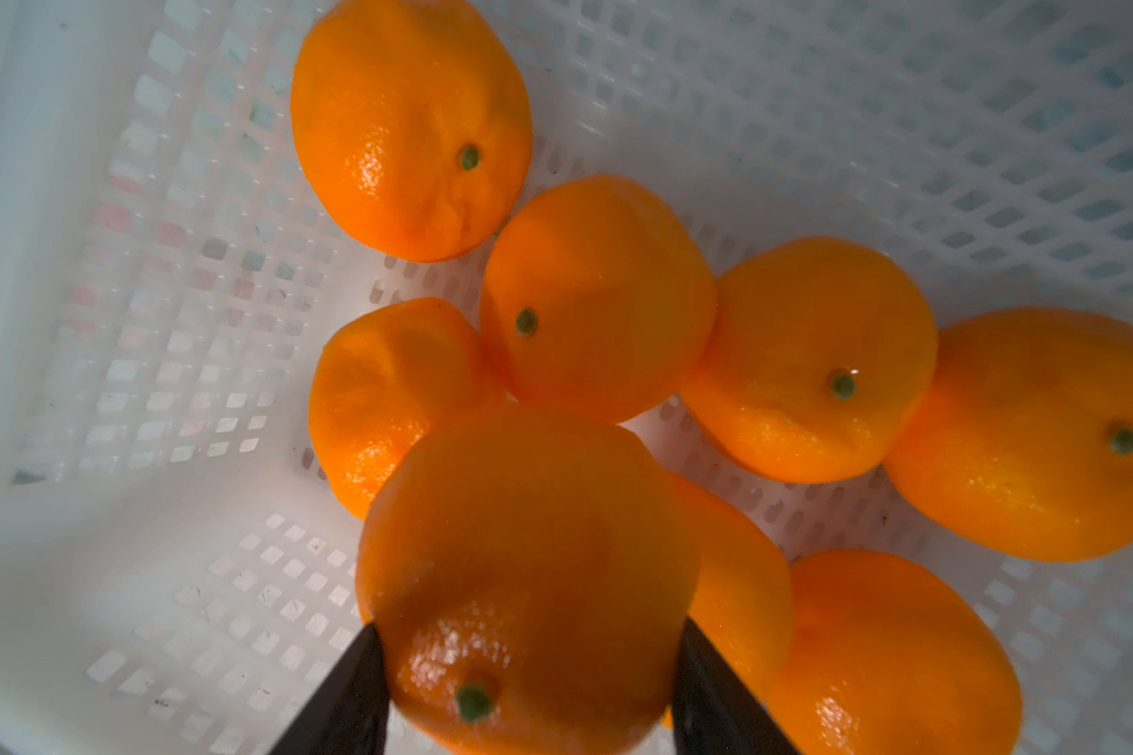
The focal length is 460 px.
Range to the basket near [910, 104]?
Around 130 mm.
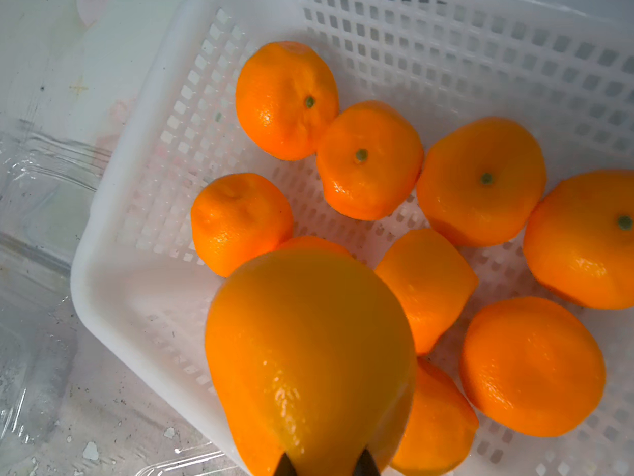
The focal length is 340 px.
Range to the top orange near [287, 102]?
Around 236 mm.
